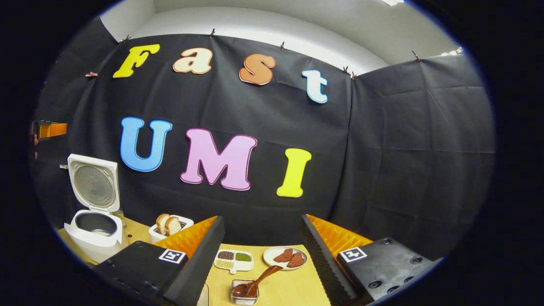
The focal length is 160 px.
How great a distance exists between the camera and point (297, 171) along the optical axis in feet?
2.777

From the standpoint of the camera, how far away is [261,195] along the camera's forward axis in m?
0.785

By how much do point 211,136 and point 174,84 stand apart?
16.68 inches

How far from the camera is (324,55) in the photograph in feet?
3.615

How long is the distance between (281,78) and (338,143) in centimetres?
58.9

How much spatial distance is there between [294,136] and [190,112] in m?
0.576

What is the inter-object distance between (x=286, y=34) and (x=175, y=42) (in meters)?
0.990

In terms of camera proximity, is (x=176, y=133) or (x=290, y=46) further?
(x=290, y=46)

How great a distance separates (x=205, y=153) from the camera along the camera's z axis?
718mm

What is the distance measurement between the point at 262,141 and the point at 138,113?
0.731 m

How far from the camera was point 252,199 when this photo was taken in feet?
2.527

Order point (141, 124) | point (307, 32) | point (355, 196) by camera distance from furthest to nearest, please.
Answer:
point (307, 32) → point (355, 196) → point (141, 124)

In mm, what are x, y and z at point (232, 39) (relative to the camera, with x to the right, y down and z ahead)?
(-252, -866, 762)

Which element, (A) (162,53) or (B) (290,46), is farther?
(B) (290,46)

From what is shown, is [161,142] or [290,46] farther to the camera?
[290,46]

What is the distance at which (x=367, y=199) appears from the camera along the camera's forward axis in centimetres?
74.8

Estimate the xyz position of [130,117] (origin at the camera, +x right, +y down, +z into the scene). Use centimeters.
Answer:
(-78.8, -22.2, 58.4)

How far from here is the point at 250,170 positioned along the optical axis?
77.6 centimetres

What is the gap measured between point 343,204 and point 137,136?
1275 millimetres

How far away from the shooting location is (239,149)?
2.510ft

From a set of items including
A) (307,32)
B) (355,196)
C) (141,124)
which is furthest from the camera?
(307,32)

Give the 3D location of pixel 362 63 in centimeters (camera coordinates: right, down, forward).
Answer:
(108.4, -115.9, 132.0)

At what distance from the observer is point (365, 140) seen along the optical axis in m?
0.875
